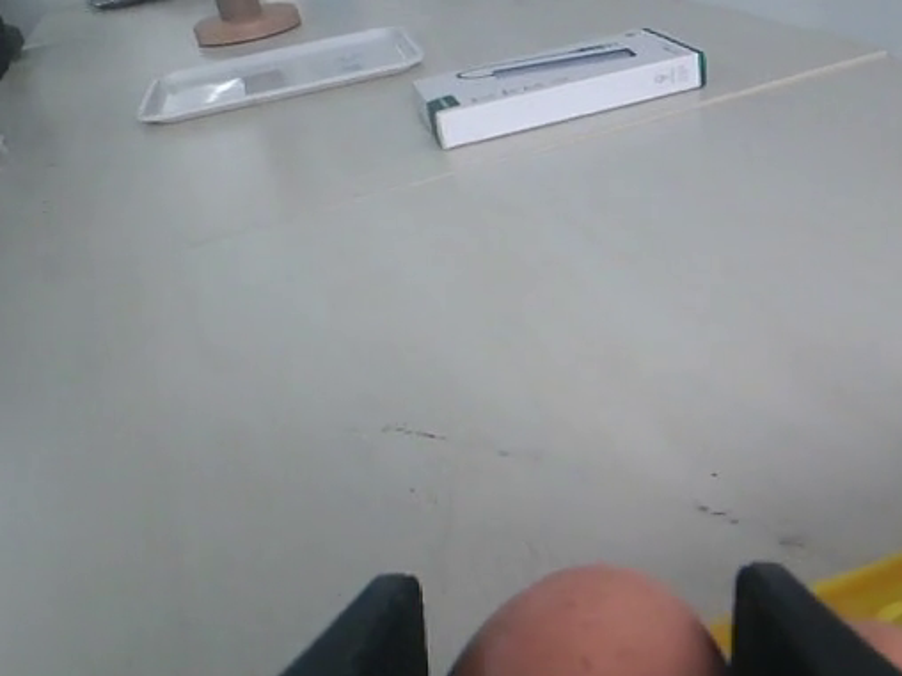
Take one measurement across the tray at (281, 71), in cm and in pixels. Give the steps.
Real span ≈ 25.6 cm
Edge pixels: (143, 103), (416, 43)
Apparent span = √((416 - 143)² + (103 - 43)²) = 280 px
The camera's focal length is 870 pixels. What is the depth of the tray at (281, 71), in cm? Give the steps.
Depth = focal length · real span / apparent span = 870 · 25.6 / 280 = 79.5 cm
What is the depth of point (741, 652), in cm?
11.3
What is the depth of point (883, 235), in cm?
41.1
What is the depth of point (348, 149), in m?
0.63
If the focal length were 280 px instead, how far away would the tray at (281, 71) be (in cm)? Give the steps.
Depth = focal length · real span / apparent span = 280 · 25.6 / 280 = 25.6 cm
